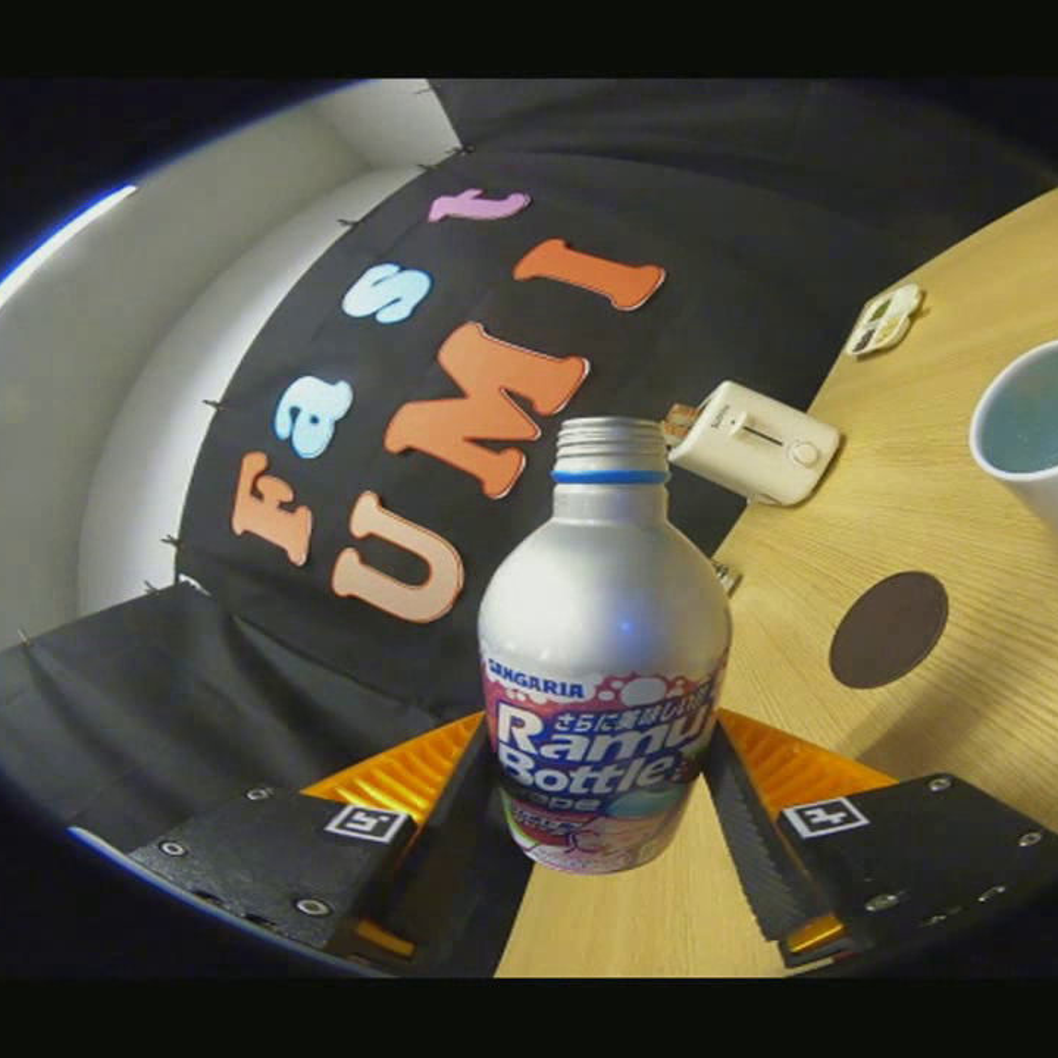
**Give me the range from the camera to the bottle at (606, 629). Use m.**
0.101 m

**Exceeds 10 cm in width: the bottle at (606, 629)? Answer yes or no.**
no

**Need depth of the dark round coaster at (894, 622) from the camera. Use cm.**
29.4 cm

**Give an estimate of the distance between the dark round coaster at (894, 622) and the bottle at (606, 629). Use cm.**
29.6 cm

